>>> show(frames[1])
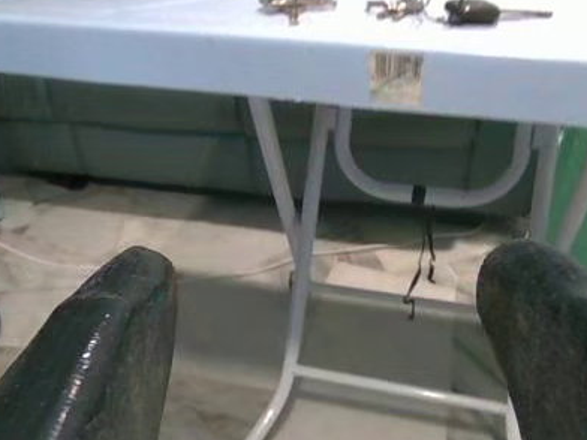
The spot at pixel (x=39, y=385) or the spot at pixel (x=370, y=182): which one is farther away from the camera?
spot at pixel (x=370, y=182)

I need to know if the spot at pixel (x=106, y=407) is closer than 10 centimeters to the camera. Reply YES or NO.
YES

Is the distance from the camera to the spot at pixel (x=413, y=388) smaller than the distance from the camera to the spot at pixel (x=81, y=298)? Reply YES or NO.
NO

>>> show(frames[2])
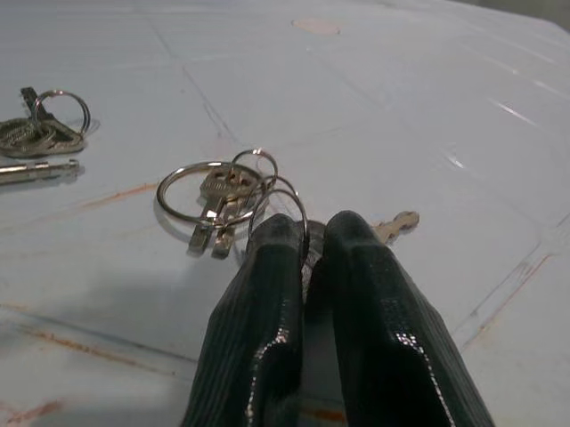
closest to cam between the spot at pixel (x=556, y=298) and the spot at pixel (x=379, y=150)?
spot at pixel (x=556, y=298)

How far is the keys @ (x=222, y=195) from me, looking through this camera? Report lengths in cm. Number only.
13.1

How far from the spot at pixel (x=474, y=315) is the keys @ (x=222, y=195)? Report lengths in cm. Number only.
9.2

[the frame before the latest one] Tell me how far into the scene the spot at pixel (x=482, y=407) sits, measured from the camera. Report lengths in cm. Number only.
92.9

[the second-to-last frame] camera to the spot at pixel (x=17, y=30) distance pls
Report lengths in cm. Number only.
45.6

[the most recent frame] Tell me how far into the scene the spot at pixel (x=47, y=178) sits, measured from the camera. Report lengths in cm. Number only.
12.9

